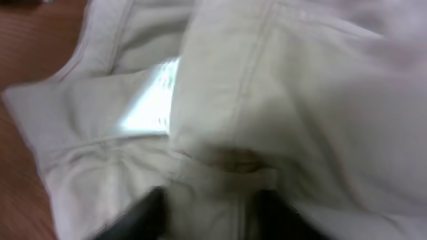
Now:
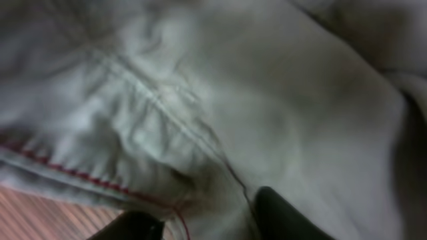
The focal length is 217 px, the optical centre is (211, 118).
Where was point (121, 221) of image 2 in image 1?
on the gripper
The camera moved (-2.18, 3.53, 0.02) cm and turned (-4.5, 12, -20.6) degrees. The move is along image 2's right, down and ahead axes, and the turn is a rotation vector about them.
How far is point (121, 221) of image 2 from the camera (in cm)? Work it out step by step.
In image 1: it moves with the camera, so can't triangulate
Estimated depth ≈ 6.3 cm
